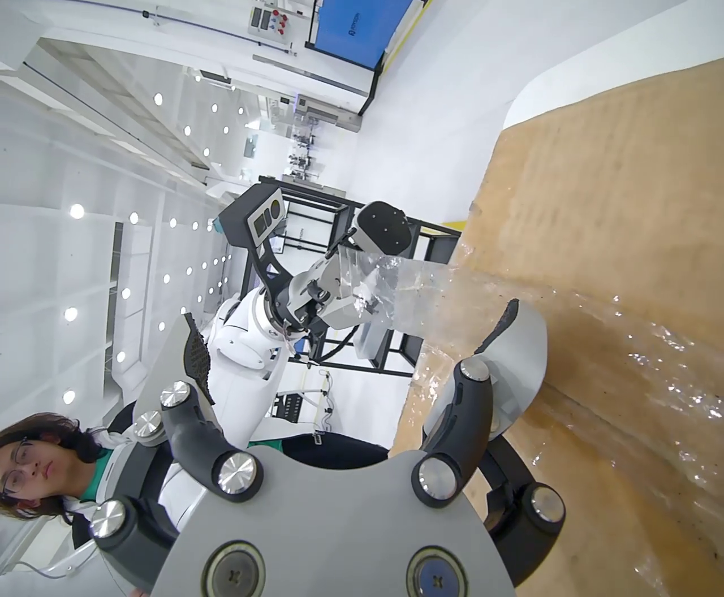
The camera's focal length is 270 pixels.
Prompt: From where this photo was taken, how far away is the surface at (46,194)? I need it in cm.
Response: 308.4 centimetres.

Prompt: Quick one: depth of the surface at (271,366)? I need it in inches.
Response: 14.4 inches.

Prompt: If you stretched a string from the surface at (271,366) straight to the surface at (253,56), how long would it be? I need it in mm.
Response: 4170 millimetres.

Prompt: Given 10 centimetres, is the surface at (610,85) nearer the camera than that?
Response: Nope.

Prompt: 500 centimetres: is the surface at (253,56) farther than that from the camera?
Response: Nope.

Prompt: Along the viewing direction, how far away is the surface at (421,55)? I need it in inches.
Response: 95.6 inches.

